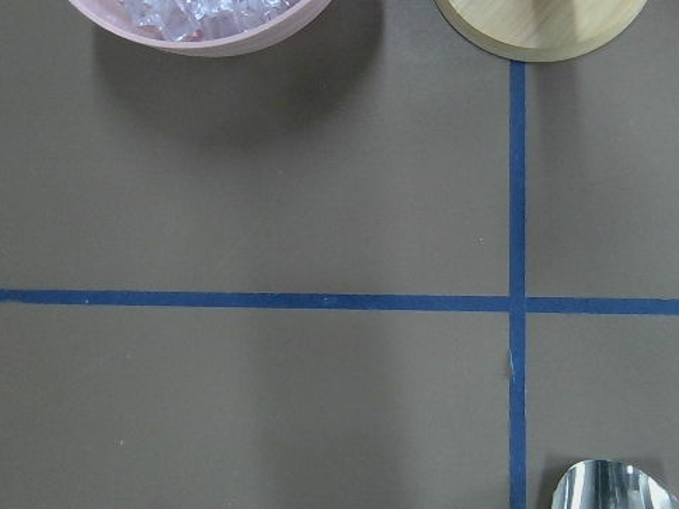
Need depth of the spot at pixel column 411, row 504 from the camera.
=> around 41.8 cm
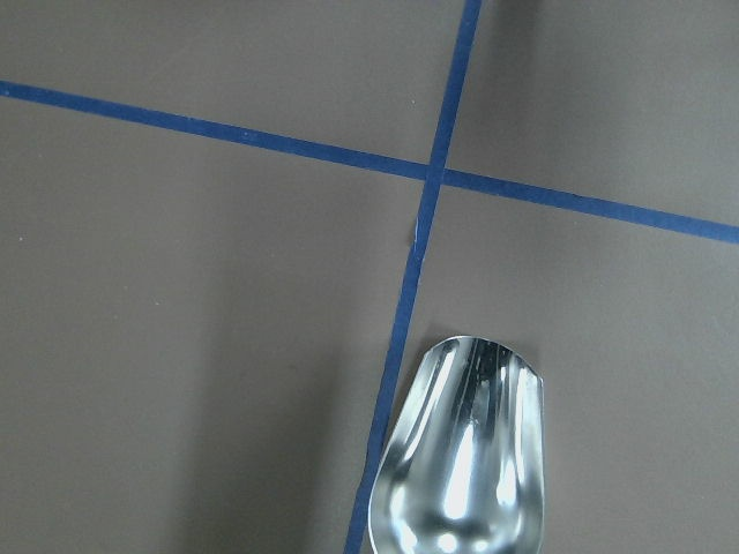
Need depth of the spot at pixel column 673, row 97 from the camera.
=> around 32.4 cm
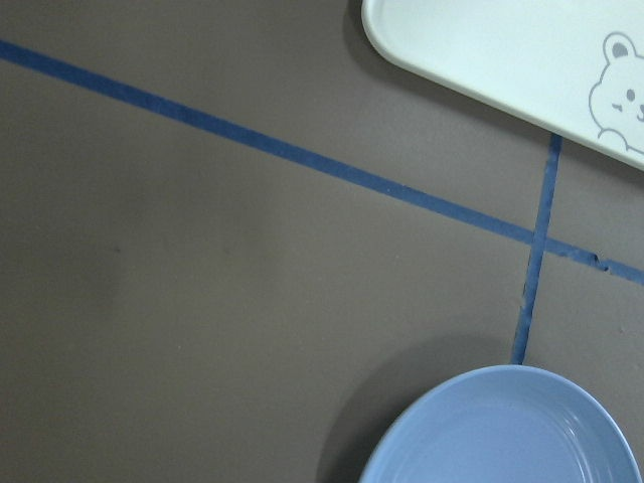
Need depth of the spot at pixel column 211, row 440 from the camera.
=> around 25.1 cm
